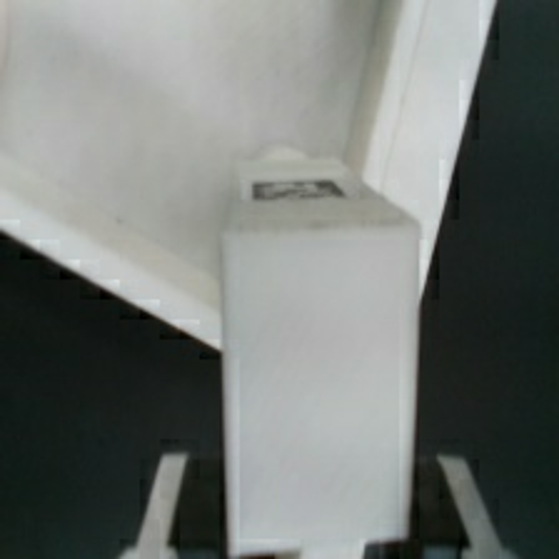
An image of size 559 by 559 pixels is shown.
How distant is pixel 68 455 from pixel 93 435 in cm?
1.1

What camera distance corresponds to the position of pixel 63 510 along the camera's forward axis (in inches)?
6.32

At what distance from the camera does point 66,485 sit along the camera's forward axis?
0.159m

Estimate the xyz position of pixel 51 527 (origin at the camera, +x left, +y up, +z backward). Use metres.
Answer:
(0.095, -0.058, -0.161)

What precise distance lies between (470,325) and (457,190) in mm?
34

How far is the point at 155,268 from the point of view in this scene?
13.0 cm

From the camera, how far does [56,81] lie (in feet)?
0.454

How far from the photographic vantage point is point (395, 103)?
12.4 centimetres

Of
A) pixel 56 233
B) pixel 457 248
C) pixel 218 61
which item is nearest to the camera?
pixel 56 233

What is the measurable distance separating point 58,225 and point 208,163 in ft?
0.166

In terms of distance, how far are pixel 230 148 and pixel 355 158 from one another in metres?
0.046

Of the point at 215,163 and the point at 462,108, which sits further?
the point at 215,163

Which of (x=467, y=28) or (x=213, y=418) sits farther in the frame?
(x=213, y=418)

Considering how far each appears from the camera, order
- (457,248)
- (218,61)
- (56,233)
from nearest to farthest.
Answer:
(56,233) → (218,61) → (457,248)

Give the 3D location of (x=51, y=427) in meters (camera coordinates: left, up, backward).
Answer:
(0.091, -0.034, -0.156)

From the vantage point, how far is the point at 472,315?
0.168 m

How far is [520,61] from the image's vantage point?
156 millimetres

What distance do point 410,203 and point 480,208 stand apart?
0.053m

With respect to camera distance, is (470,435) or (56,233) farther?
(470,435)

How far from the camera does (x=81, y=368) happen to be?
154 mm

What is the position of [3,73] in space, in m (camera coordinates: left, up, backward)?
(0.097, 0.039, -0.136)

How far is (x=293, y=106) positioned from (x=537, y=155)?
10.2cm

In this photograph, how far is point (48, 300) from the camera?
14.9 centimetres
